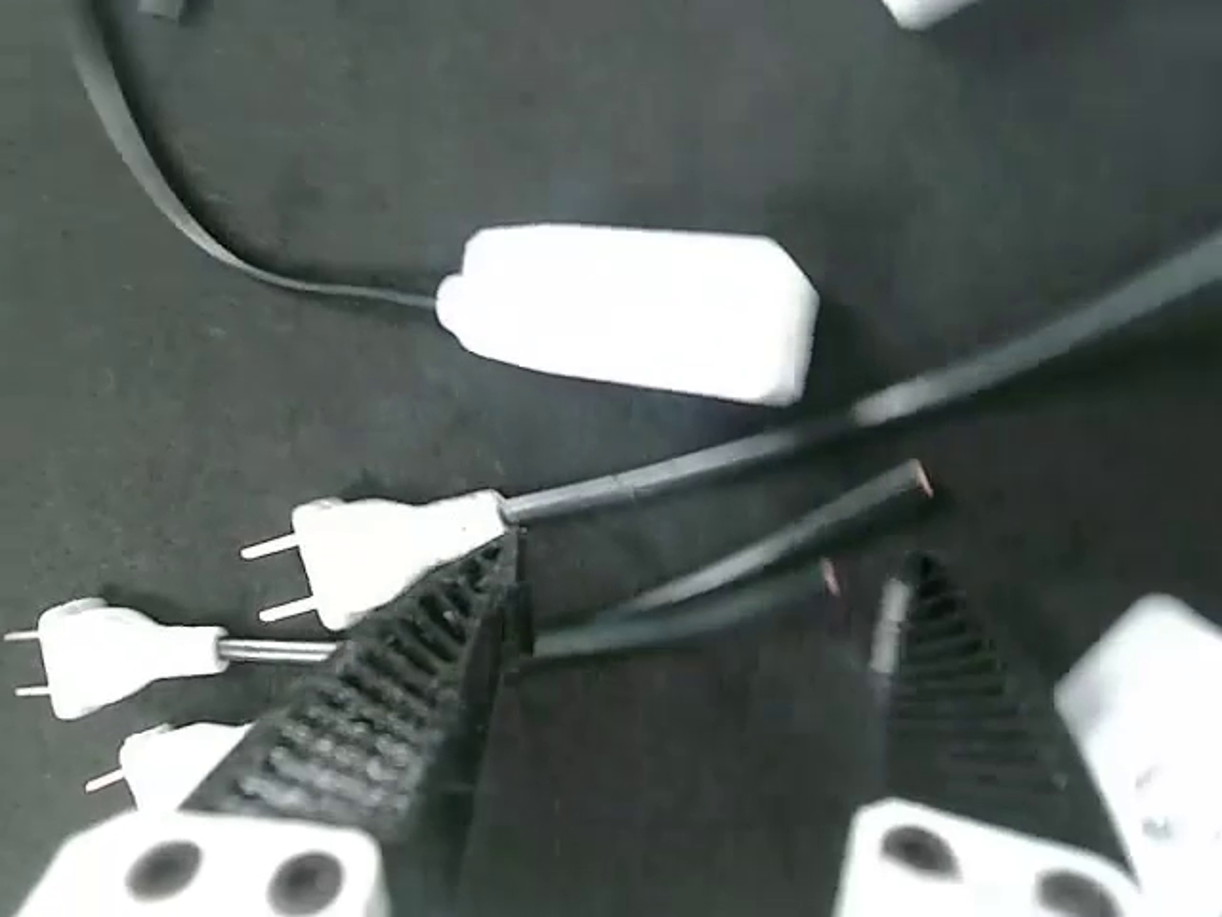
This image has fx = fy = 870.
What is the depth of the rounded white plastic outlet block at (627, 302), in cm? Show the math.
Physical size: about 2.2 cm
Edges: (616, 381), (638, 230)
Apparent size = sqrt((638 - 616)^2 + (381 - 230)^2) = 153 px
Depth = focal length * physical size / apparent size = 870 * 2.2 / 153 = 12.5 cm
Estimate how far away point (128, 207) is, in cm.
18.2
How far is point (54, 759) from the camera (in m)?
0.205
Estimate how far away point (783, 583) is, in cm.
14.7
